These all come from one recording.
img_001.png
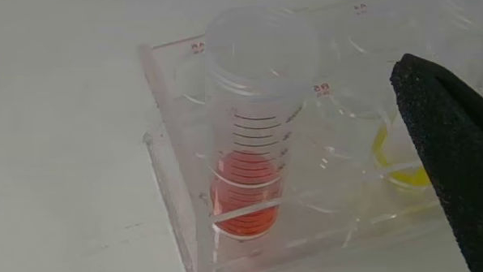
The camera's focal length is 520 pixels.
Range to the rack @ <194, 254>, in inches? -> 9.4 in
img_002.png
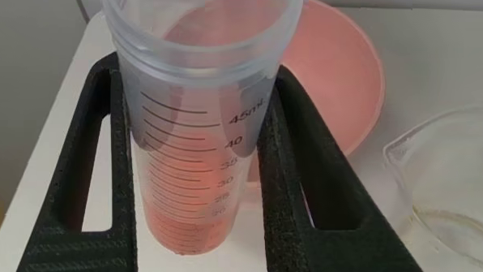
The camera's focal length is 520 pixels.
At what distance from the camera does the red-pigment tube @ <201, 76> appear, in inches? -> 3.6 in
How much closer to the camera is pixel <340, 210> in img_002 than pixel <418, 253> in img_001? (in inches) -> 6.3 in
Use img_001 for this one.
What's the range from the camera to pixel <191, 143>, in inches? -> 10.8 in
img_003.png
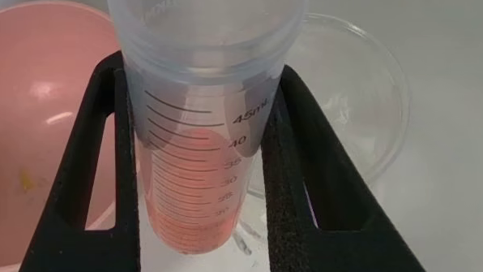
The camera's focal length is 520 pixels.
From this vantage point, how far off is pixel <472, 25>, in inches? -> 13.0 in
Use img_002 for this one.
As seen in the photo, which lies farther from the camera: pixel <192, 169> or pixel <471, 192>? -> Pixel <471, 192>
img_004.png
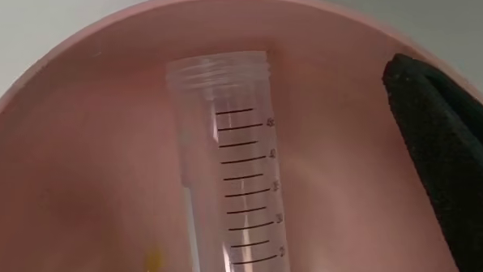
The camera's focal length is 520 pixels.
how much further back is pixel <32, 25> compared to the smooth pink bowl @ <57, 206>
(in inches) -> 2.1 in
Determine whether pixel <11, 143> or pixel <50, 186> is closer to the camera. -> Pixel <11, 143>
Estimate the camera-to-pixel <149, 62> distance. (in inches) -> 6.1 in
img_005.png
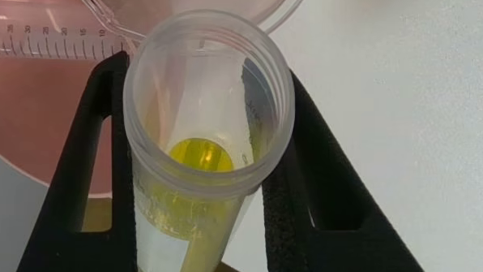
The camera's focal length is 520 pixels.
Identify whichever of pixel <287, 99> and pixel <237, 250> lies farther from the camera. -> Pixel <237, 250>
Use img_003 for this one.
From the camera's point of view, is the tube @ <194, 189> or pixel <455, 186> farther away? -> Pixel <455, 186>
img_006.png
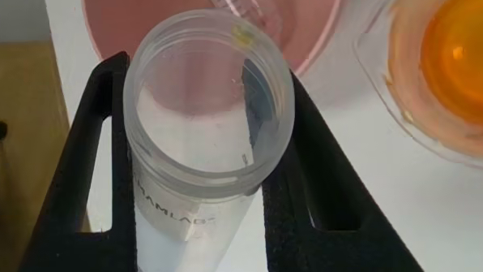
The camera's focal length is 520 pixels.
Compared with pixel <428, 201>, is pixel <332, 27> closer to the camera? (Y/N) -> Y
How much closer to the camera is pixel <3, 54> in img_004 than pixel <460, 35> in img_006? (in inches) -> 2.9 in
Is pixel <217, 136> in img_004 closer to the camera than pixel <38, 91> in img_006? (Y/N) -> Y
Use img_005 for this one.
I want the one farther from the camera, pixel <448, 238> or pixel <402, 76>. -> Pixel <448, 238>
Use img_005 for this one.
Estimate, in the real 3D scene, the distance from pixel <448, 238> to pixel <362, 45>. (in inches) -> 4.7 in
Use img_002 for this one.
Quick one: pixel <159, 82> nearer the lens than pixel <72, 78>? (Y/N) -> Y
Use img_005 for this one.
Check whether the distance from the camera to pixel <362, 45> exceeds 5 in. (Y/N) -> Y
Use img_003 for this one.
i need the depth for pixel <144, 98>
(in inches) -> 4.0 in
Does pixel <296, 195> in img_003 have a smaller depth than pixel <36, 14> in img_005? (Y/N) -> Y
